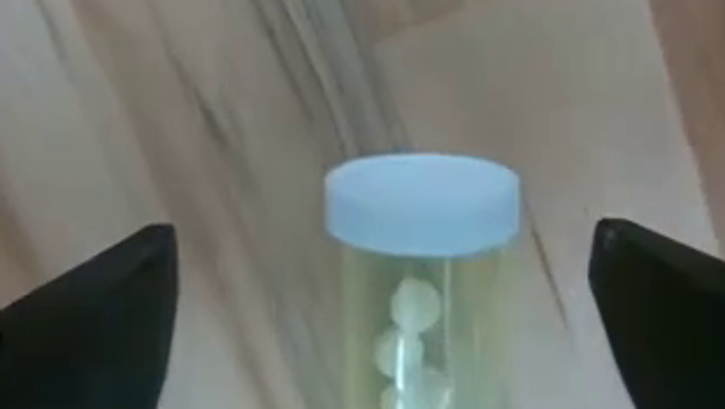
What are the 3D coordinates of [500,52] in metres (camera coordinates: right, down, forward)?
(0.021, -0.024, 0.118)

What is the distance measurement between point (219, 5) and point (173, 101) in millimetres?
16

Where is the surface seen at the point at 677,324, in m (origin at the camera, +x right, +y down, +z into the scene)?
(0.035, 0.013, 0.089)

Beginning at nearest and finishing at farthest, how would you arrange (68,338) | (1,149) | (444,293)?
1. (68,338)
2. (1,149)
3. (444,293)

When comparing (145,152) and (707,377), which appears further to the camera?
(145,152)

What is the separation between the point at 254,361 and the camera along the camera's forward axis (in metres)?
0.123

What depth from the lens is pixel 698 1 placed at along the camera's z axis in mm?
122

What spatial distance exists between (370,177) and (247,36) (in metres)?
0.028

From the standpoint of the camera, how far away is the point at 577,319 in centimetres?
13.3

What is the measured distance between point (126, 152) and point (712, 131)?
0.314 ft

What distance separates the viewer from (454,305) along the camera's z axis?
0.128 meters

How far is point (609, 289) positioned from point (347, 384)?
0.151ft

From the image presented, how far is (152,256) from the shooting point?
0.092 m

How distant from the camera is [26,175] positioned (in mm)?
108

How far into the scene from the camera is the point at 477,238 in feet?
0.386

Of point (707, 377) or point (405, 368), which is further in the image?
point (405, 368)

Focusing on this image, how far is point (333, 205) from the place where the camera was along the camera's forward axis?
0.380ft
